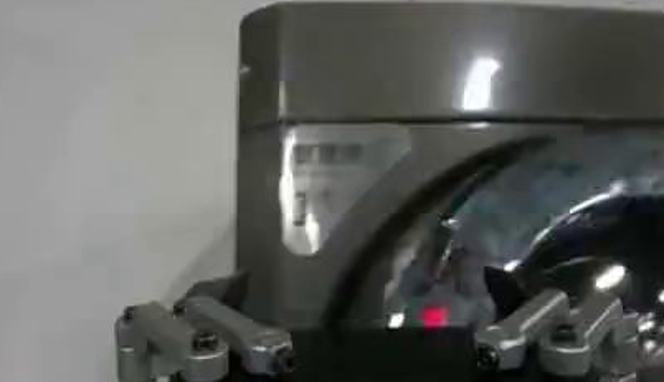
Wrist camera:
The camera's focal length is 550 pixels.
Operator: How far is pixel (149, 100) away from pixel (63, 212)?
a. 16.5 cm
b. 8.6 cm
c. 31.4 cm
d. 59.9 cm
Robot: c.
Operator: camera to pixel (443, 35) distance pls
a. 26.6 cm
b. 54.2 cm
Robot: b.
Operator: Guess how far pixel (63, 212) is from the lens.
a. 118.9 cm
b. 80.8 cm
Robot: a.
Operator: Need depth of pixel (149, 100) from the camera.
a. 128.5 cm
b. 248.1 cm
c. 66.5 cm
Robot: a.
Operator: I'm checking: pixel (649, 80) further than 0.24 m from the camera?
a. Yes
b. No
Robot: a.
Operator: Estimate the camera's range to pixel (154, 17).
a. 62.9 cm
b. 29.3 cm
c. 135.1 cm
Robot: c.
